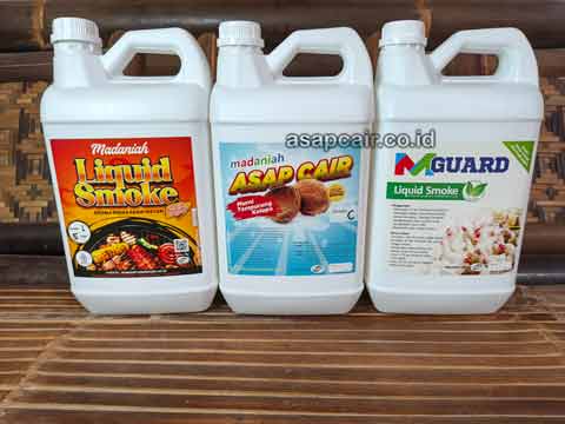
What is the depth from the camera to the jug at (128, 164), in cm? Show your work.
Edges: (128, 31), (140, 313)
Real span across the line of sight ≈ 32.7 cm
Span in the image = √((140 - 128)² + (313 - 31)²) = 282 px
Focal length ≈ 380 px
Distance = focal length · real span / span in the image = 380 · 32.7 / 282 = 44.1 cm
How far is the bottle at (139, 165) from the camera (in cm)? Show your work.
Edges: (91, 20), (102, 313)
Real span across the line of sight ≈ 34.1 cm
Span in the image = √((102 - 91)² + (313 - 20)²) = 293 px
Distance = focal length · real span / span in the image = 380 · 34.1 / 293 = 44.2 cm
